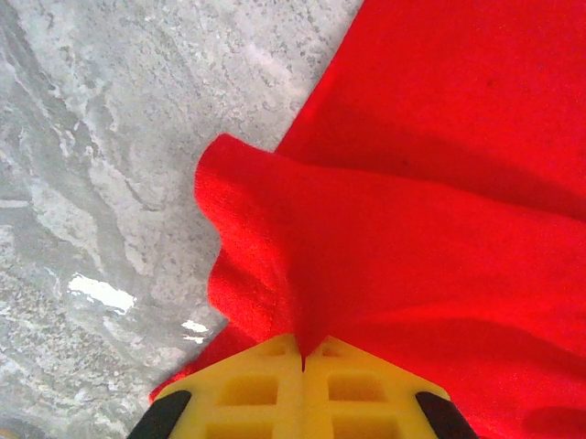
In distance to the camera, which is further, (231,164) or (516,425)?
(516,425)

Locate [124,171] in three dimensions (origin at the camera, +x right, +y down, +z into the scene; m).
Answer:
(-0.054, -0.015, 0.112)

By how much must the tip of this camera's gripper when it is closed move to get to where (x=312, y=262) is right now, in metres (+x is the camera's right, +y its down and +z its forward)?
(0.004, -0.021, 0.024)

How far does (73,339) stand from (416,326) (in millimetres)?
120

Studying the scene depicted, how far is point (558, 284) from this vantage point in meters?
0.144

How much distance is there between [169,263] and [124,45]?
69 mm

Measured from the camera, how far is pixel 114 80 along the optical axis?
107mm

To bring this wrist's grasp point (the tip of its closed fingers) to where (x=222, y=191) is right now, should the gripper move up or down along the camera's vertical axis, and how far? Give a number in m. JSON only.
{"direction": "up", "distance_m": 0.044}

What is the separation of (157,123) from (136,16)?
3.1 centimetres

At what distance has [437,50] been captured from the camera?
4.94 inches

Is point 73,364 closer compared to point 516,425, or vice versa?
point 73,364

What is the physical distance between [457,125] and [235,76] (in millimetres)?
81

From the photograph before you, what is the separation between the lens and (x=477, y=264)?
0.444 ft

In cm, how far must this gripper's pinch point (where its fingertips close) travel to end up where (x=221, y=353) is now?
4.5

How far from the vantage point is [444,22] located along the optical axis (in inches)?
4.89

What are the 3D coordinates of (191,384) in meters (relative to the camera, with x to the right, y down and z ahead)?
(-0.019, 0.030, 0.065)

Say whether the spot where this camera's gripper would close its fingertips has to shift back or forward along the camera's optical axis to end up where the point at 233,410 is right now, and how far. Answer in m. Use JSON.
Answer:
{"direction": "back", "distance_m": 0.035}

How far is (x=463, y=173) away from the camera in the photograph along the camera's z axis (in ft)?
0.441

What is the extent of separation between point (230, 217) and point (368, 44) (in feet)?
0.244

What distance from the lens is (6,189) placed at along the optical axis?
0.348ft

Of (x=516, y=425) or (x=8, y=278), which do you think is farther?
(x=516, y=425)

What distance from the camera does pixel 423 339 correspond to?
136mm

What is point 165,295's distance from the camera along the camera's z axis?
4.78 inches

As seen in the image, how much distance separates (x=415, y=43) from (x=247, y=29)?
58 millimetres

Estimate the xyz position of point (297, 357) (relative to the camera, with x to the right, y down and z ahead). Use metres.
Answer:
(0.000, 0.029, 0.076)
